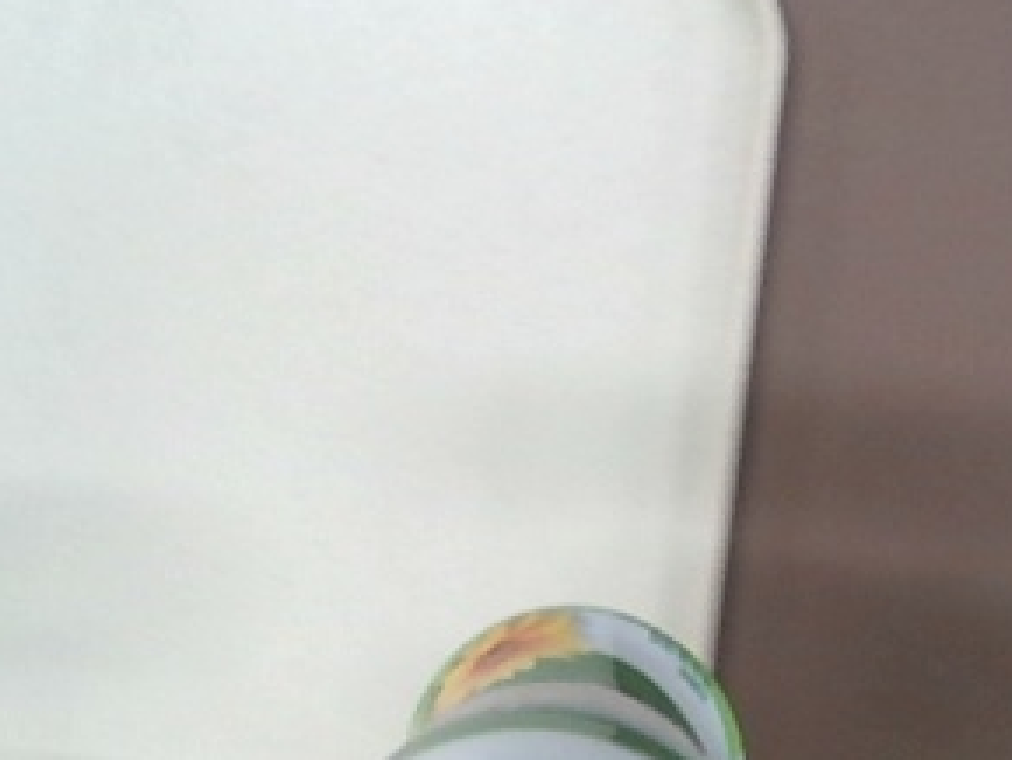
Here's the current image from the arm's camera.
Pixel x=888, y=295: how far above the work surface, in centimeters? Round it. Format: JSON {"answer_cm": 0}
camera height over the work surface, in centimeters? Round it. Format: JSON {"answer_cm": 36}
